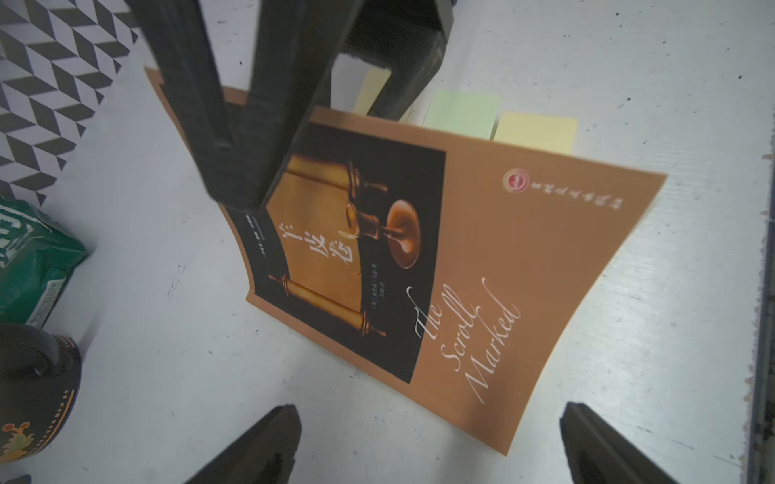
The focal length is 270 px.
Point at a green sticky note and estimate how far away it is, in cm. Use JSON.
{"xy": [464, 113], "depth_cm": 21.1}
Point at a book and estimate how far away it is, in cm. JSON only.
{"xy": [429, 247], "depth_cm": 11.4}
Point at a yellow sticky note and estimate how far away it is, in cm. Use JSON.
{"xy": [537, 132], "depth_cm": 19.3}
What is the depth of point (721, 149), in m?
0.163
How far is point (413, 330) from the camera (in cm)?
14.7
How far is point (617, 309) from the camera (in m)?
0.156
